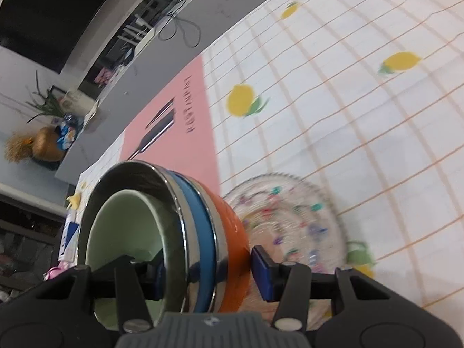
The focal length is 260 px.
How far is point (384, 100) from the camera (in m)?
0.191
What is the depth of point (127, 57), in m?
1.427
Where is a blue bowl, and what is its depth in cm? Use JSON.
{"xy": [203, 224], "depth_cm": 11.6}
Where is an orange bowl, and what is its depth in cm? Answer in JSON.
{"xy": [235, 233], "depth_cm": 12.8}
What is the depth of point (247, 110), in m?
0.325
